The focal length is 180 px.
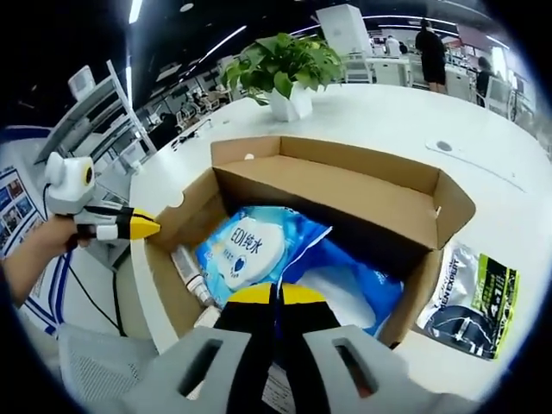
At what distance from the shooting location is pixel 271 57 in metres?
0.368

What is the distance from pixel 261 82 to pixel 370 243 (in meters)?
0.507

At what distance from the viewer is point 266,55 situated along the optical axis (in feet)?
1.151

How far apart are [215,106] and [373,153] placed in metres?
5.962

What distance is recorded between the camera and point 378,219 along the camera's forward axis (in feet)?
0.381

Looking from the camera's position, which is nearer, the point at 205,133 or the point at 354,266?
the point at 354,266

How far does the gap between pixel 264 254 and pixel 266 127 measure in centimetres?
54.6

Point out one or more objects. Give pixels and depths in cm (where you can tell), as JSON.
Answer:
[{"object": "green label", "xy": [471, 297]}, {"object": "blue pack", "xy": [245, 249], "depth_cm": 15.2}, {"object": "table", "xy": [406, 113], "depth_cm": 38.3}]

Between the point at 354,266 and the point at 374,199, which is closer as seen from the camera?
the point at 354,266

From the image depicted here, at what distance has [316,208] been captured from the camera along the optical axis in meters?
0.149

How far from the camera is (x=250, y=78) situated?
0.428 metres

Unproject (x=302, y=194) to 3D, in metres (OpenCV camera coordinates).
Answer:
(0.023, -0.008, 0.158)

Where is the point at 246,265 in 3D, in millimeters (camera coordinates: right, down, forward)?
(-24, 50, 141)

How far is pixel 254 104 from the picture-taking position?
99.3cm

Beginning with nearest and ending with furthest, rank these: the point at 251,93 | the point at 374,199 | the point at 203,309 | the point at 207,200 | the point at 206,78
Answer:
the point at 374,199
the point at 203,309
the point at 207,200
the point at 251,93
the point at 206,78

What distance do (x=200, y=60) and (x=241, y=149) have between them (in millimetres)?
6882

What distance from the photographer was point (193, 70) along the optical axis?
4.533 metres

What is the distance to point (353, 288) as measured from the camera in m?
0.119
